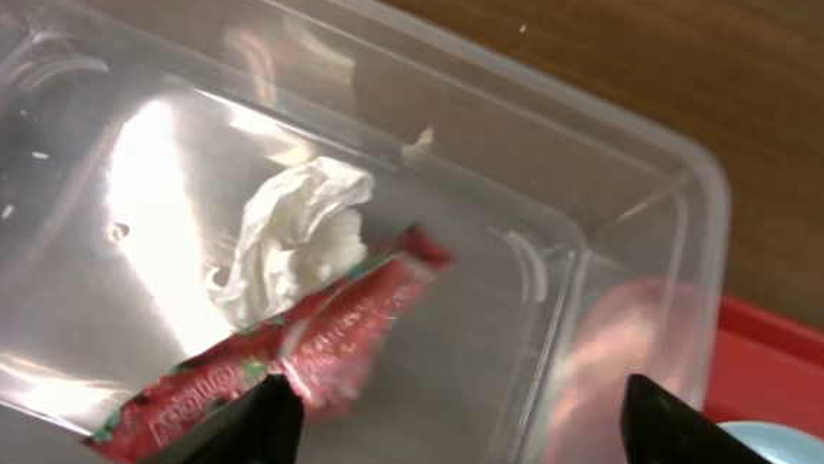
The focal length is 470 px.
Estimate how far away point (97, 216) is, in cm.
21.7
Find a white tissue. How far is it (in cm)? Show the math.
Pixel: (302, 247)
Edges: (261, 187), (322, 286)
Apparent span = √((322 − 261)² + (286 − 187)²) = 116 px
Real span ≈ 4.8 cm
Distance = focal length × real span / apparent span = 470 × 4.8 / 116 = 19.4 cm
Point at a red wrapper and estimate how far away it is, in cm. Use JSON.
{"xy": [318, 341], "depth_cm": 19.4}
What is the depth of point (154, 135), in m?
0.230
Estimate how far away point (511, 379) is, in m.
0.227
